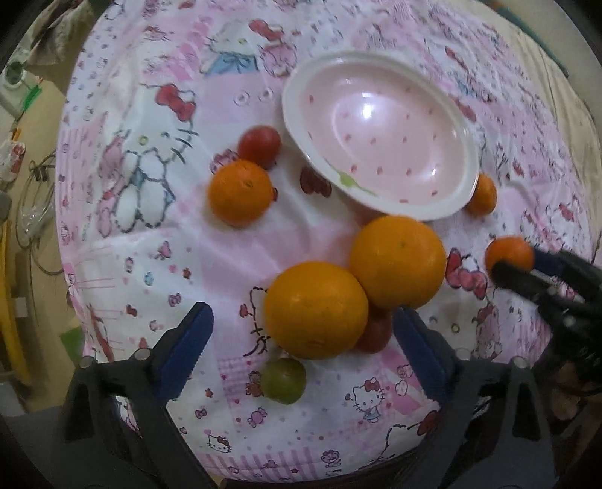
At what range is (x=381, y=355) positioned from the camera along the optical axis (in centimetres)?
15.2

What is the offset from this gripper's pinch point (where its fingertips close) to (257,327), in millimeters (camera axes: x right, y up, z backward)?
(-29, -22, -13)

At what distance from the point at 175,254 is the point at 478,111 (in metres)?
0.39

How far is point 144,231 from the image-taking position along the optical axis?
0.13m

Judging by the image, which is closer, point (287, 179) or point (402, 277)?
point (402, 277)

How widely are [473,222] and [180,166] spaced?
271 mm

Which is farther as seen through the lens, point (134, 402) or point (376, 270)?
point (376, 270)

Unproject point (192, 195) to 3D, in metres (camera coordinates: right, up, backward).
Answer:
(-0.077, 0.032, -0.147)

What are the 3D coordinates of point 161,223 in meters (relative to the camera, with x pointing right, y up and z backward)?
(-0.093, 0.012, -0.134)

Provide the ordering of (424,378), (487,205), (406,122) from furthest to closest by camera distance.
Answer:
(406,122)
(487,205)
(424,378)

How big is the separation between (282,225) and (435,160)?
0.17 m

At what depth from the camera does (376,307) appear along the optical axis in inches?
5.44

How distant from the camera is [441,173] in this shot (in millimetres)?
192

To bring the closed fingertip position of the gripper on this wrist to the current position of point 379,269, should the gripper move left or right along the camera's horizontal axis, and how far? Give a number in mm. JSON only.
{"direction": "right", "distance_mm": 44}

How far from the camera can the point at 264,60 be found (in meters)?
0.18

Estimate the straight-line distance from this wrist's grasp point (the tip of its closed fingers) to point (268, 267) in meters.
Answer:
0.04

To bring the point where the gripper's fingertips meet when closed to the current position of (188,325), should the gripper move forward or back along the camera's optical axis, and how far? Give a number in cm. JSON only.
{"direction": "back", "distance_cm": 4.7}

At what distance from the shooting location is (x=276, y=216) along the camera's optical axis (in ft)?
0.54

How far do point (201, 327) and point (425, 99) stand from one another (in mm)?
297

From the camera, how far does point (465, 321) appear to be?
0.16 meters

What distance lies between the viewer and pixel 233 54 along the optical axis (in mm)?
173

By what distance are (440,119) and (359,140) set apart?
0.371ft

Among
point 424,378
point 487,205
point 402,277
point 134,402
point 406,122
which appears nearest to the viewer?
point 134,402

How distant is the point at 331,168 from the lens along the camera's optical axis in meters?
0.16

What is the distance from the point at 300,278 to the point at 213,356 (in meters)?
0.08

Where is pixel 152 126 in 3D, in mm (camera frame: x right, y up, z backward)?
(-118, 90, -137)

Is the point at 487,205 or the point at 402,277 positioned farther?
the point at 487,205
